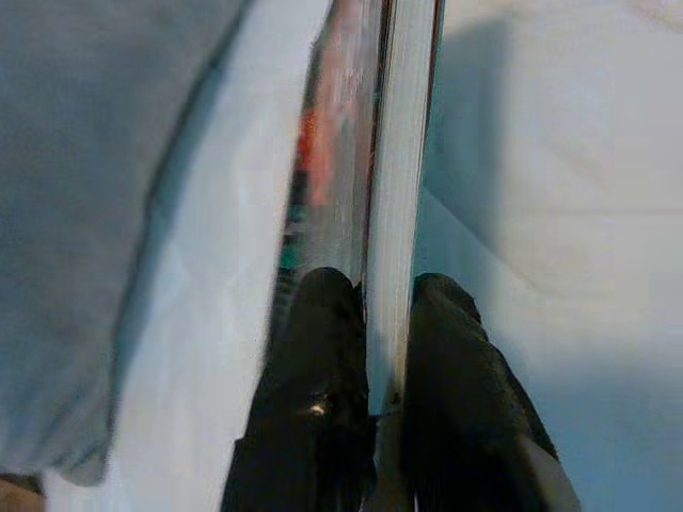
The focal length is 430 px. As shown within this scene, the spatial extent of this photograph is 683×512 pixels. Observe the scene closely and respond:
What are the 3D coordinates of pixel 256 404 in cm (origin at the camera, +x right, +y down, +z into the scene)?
(-1.3, 2.2, 6.4)

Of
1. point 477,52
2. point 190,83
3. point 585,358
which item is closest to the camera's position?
point 585,358

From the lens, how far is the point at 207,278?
27.7cm

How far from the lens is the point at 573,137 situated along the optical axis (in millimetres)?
185

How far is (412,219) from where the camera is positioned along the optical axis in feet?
0.26

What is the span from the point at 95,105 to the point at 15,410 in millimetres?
164

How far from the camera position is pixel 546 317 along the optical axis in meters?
0.16

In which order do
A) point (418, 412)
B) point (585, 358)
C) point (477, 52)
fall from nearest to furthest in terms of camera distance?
point (418, 412)
point (585, 358)
point (477, 52)

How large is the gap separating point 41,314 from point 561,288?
24.4 centimetres

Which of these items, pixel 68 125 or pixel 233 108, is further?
pixel 233 108

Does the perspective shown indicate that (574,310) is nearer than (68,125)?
Yes

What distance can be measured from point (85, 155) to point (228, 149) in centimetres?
9.3

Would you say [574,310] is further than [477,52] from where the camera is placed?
No

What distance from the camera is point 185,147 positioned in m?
0.30

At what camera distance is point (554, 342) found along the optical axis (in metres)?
0.15

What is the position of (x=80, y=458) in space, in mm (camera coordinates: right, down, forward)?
(-151, 117, 244)

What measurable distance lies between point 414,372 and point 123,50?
0.27 metres

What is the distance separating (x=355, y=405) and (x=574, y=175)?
0.514ft

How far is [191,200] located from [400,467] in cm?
27.1

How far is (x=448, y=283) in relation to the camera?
0.08m

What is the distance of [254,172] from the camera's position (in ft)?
0.94

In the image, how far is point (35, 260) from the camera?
21.6 cm

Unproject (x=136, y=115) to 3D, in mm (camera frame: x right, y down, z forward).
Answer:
(-127, -83, 259)
